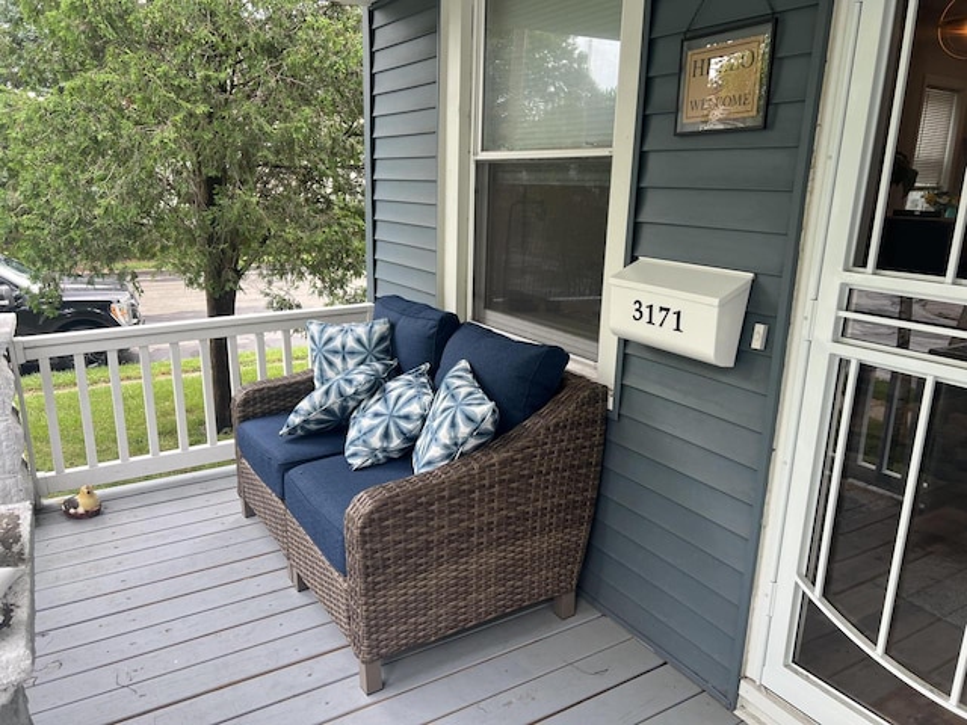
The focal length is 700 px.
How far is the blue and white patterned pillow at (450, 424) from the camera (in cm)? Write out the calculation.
Edge pixels: (463, 359), (417, 474)
Physical size ≈ 39.2 cm
Apparent size = √((463 − 417)² + (474 − 359)²) = 124 px
Depth = focal length × physical size / apparent size = 700 × 39.2 / 124 = 221.3 cm
